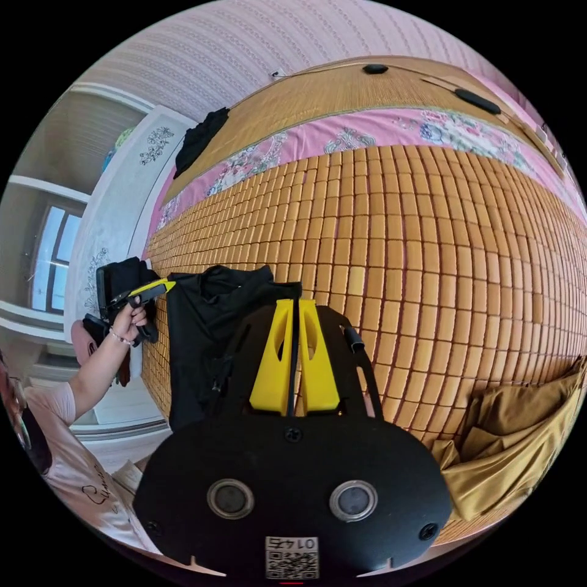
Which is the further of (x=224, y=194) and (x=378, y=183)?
(x=224, y=194)

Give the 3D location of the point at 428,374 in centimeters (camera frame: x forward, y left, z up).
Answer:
(14.8, -15.8, -9.3)

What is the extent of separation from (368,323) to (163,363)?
0.632m

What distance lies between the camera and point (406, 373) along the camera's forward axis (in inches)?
6.39

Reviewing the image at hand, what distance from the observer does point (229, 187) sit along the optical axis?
419 mm

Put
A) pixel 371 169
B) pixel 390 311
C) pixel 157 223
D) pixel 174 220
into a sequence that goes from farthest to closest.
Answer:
1. pixel 157 223
2. pixel 174 220
3. pixel 371 169
4. pixel 390 311

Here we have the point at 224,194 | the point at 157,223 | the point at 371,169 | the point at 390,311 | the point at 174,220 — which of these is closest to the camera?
the point at 390,311

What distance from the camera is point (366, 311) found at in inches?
7.83

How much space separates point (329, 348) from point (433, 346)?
166 millimetres

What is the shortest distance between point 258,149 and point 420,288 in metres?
0.528

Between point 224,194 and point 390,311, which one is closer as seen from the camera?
point 390,311

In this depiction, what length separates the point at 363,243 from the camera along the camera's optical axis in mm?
213

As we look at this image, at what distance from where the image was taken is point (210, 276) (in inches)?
13.11

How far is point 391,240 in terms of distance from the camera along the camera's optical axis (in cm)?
19.5

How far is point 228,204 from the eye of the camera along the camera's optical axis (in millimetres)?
400

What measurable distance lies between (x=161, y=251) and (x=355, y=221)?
2.631 feet

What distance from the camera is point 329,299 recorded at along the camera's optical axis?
227 mm

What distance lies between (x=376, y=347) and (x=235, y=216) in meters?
0.384

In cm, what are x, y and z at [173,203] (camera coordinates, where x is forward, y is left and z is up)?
(70.2, 62.8, 47.7)

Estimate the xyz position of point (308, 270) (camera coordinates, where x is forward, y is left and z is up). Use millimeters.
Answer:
(248, -21, 33)

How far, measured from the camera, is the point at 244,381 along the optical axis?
0.209 ft

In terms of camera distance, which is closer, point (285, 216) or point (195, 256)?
point (285, 216)

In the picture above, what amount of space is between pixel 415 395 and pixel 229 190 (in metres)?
0.579
